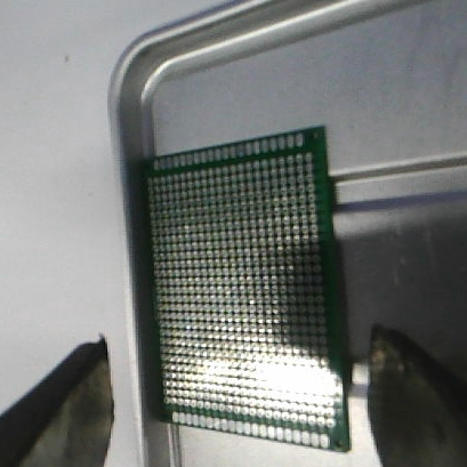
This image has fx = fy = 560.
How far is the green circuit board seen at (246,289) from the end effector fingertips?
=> 0.038 m.
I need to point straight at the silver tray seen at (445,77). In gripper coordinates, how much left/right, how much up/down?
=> Right by 0.043 m; up by 0.058 m.
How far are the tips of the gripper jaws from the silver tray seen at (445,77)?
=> 0.077 m.
